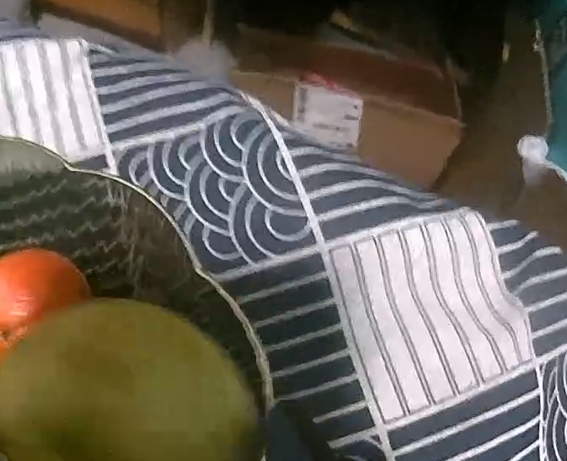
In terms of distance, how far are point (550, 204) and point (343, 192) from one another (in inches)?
9.86

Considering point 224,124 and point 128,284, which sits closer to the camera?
point 128,284

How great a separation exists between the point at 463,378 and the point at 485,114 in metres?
0.416

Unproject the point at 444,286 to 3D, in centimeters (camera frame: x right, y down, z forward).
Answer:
(6.5, 2.1, 20.1)

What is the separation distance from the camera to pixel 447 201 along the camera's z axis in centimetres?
21.7

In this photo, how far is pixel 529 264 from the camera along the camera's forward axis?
0.215 meters

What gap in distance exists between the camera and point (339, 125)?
57.5 centimetres

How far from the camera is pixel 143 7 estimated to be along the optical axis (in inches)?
26.50

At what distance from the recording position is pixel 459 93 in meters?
0.588

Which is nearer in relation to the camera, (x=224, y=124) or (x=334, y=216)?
(x=334, y=216)

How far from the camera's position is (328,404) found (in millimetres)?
183

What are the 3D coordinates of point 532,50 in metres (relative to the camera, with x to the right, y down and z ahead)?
(0.246, -0.165, 0.432)

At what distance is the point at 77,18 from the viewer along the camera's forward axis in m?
0.740

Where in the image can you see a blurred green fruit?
[125,413]

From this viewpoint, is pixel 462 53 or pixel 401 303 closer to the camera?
pixel 401 303

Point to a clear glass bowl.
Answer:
(51, 150)

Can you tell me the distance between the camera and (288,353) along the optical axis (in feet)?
0.624

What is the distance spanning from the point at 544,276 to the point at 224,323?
151 millimetres

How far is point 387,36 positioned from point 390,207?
0.529m
